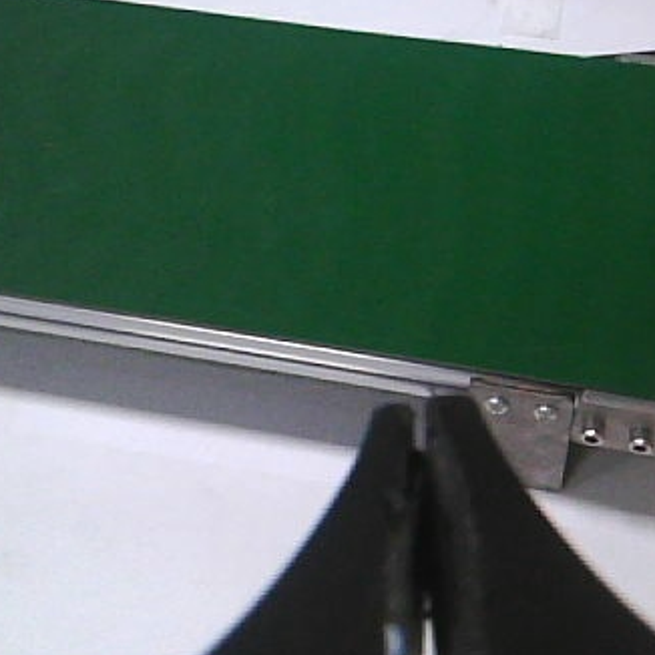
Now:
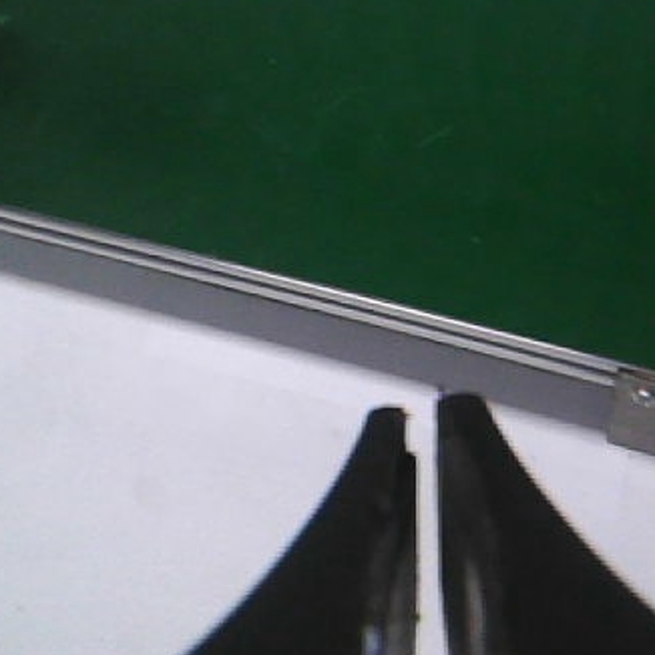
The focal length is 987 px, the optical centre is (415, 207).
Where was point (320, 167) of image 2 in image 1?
[190, 219]
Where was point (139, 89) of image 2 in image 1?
[17, 160]
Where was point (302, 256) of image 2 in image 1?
[172, 296]
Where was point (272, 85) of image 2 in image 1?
[145, 152]
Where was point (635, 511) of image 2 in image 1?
hidden
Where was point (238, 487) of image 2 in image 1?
[107, 548]
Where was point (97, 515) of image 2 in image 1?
out of view
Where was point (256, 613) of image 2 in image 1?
on the gripper
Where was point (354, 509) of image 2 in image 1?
on the gripper
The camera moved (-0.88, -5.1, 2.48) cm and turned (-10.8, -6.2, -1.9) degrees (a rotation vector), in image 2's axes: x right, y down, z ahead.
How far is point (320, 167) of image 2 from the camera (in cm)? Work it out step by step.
Same point in image 1: (190, 219)
Lens distortion: small
Corrected for the turn = (190, 219) rotated by (10.8, 6.2, 1.9) degrees = (300, 27)
Shift in y = 27 - 167 = -140 px
Pixels from centre = 27 - 207 = -180 px
Depth = (focal length · move down - pixels from centre · move ahead) / shift = (987 · (-5.1) - (-180) · 2.48) / (-140) = (-5033.7 - (-446.4)) / (-140) = -4587.3 / (-140) = 32.8 cm
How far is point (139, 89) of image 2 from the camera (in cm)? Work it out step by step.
Same point in image 1: (17, 160)
Lens distortion: small
Corrected for the turn = (17, 160) rotated by (10.8, 6.2, 1.9) degrees = (132, -37)
Shift in y = -37 - 89 = -126 px
Pixels from centre = -37 - 207 = -244 px
Depth = (focal length · move down - pixels from centre · move ahead) / shift = (987 · (-5.1) - (-244) · 2.48) / (-126) = (-5033.7 - (-605.12)) / (-126) = -4428.58 / (-126) = 35.1 cm
